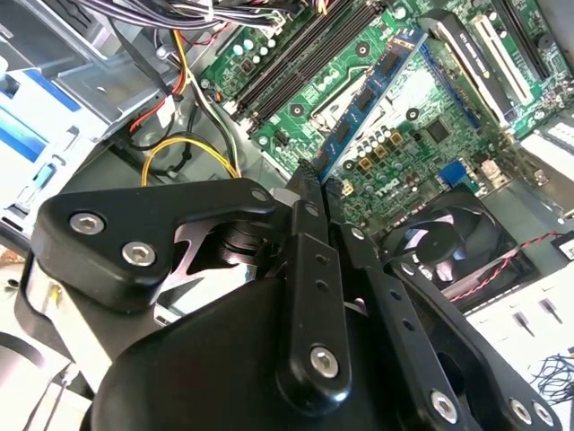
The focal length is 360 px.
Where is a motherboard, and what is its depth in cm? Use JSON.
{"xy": [489, 75], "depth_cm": 23.9}
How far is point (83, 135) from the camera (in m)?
0.19
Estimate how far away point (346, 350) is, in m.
0.07
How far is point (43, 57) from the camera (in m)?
0.18
